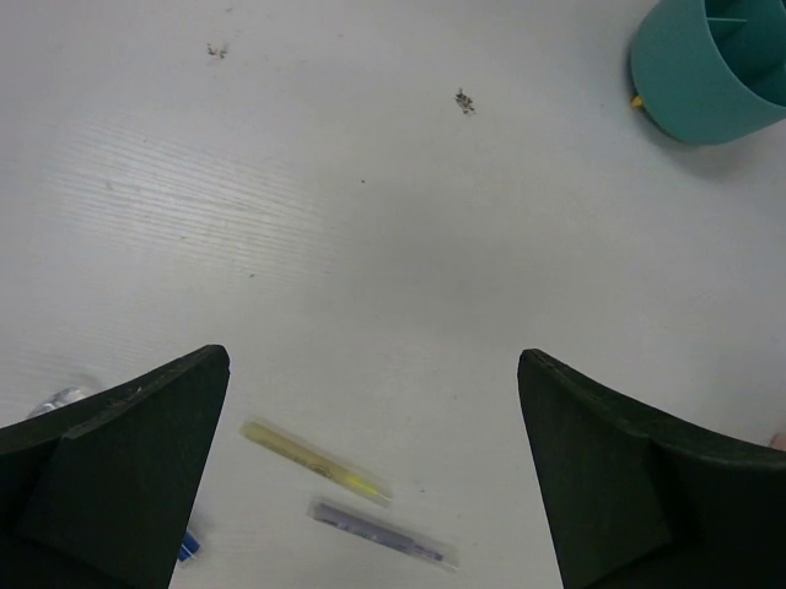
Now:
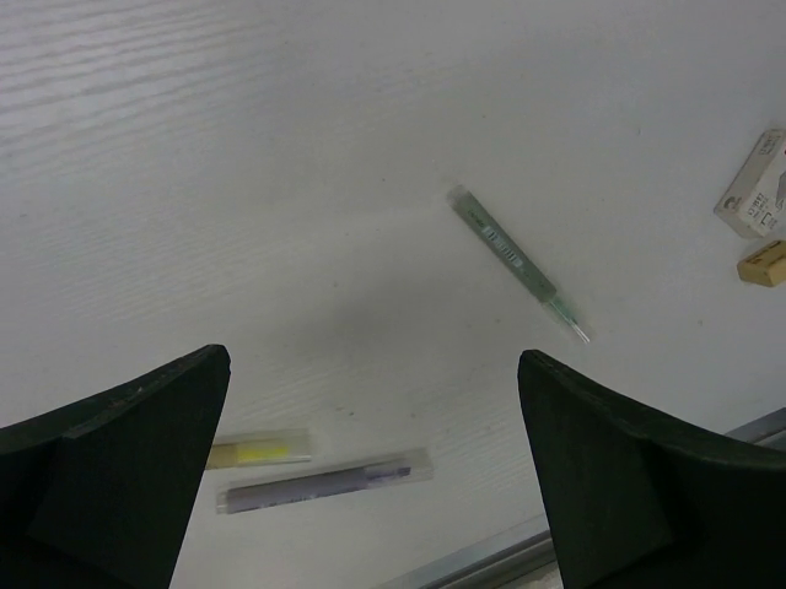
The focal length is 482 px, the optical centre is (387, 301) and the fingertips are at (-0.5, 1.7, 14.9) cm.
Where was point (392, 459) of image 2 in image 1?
[433, 543]
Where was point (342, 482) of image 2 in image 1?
[394, 538]
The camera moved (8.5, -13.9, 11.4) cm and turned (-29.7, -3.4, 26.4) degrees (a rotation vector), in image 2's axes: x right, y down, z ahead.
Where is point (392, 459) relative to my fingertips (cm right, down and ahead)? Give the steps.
Same point in image 1: (433, 543)
Lens distortion: small
Without the rotation = (433, 543) rotated by (29.7, 3.4, -26.4) degrees = (496, 237)
Parallax in y = 237 - 459 = -222 px
Pixels from centre = 237 - 301 = -64 px
Depth = (focal length * move down - pixels from centre * move ahead) / parallax = (482 * (-13.9) - (-64) * 11.4) / (-222) = (-6699.8 - (-729.6)) / (-222) = -5970.2 / (-222) = 26.9 cm
Right of the camera = (x - centre x) * depth / focal length = (392 - 387) * 26.9 / 482 = 0.3 cm
Down from the camera = (y - centre y) * depth / focal length = (459 - 301) * 26.9 / 482 = 8.8 cm
Offset = (right, down, depth) - fingertips = (0.3, 8.8, 26.9) - (-0.5, 1.7, 14.9) = (0.8, 7.1, 12.0) cm
Between the fingers? no
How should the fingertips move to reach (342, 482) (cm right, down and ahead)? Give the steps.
Same point in image 1: (394, 538)
Lens distortion: small
Without the rotation = (394, 538) rotated by (29.7, 3.4, -26.4) degrees = (461, 249)
Parallax in y = 249 - 482 = -233 px
Pixels from centre = 249 - 301 = -52 px
Depth = (focal length * move down - pixels from centre * move ahead) / parallax = (482 * (-13.9) - (-52) * 11.4) / (-233) = (-6699.8 - (-592.8)) / (-233) = -6107 / (-233) = 26.2 cm
Right of the camera = (x - centre x) * depth / focal length = (342 - 387) * 26.2 / 482 = -2.4 cm
Down from the camera = (y - centre y) * depth / focal length = (482 - 301) * 26.2 / 482 = 9.8 cm
Offset = (right, down, depth) - fingertips = (-2.4, 9.8, 26.2) - (-0.5, 1.7, 14.9) = (-1.9, 8.1, 11.3) cm
Between the fingers? no
